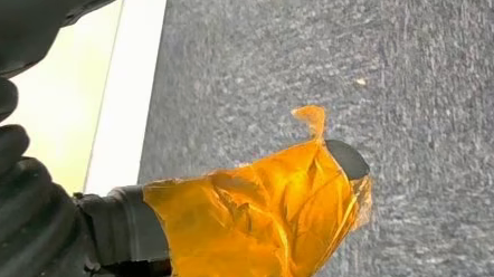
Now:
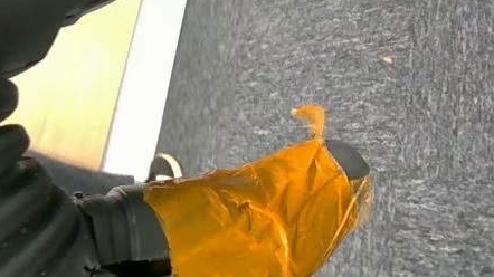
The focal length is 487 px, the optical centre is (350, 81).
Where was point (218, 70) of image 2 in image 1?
[195, 108]
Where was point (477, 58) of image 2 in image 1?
[446, 72]
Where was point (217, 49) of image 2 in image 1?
[192, 88]
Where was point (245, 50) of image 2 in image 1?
[220, 86]
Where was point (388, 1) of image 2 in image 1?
[357, 26]
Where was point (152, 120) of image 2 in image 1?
[130, 164]
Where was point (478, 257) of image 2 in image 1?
[464, 265]
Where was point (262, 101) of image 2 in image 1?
[240, 134]
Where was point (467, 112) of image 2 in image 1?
[441, 124]
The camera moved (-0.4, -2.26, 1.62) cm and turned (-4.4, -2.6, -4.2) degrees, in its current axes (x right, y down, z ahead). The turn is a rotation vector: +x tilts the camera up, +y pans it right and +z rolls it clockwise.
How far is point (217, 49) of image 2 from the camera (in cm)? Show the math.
In image 1: (192, 88)
Lens distortion: small
With the camera's turn undone = (192, 88) rotated by (4.4, 2.6, 4.2) degrees = (217, 40)
Shift in y = 40 - 49 = -9 px, too small to triangulate
Depth by eye: about 106.3 cm
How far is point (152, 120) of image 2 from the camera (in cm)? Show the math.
In image 1: (130, 164)
Lens distortion: small
With the camera's turn undone = (130, 164) rotated by (4.4, 2.6, 4.2) degrees = (154, 110)
Shift in y = 110 - 120 = -10 px
Pixels from centre = 110 - 81 = 29 px
Depth = (focal length * move down - pixels from centre * move ahead) / shift = (487 * (-2.26) - 29 * 1.62) / (-10) = (-1100.62 - 46.98) / (-10) = -1147.6 / (-10) = 114.8 cm
